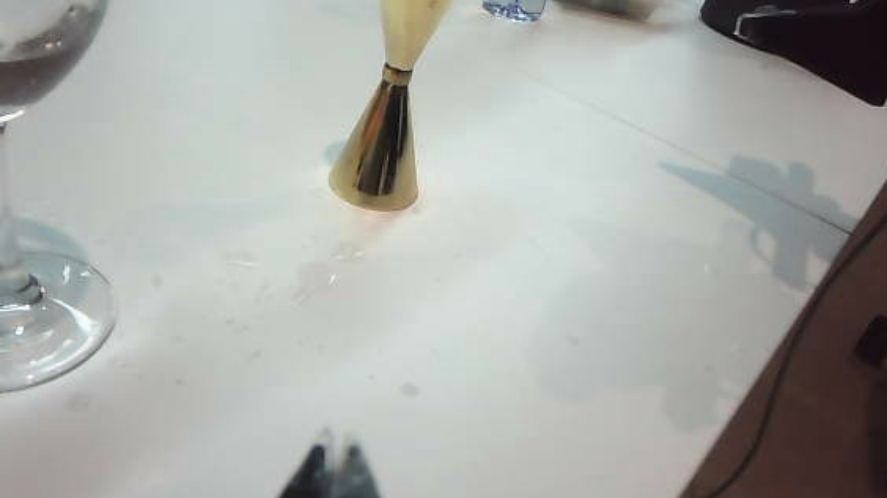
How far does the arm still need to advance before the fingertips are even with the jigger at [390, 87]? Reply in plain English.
28.8cm ahead.

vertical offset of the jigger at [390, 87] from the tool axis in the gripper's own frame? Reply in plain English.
Shift 5.6cm down.

